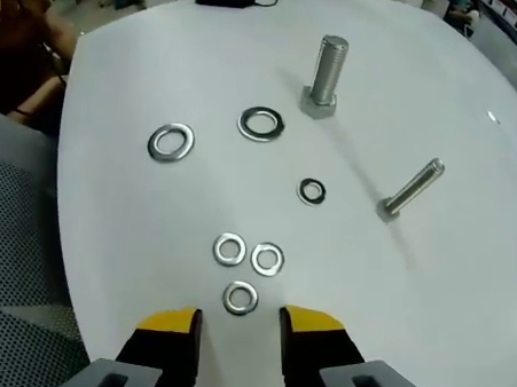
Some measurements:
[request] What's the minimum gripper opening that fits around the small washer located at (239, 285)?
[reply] 1.9cm
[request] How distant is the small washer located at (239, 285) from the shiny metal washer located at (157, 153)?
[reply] 10.9cm
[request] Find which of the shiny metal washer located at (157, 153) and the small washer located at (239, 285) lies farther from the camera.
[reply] the shiny metal washer
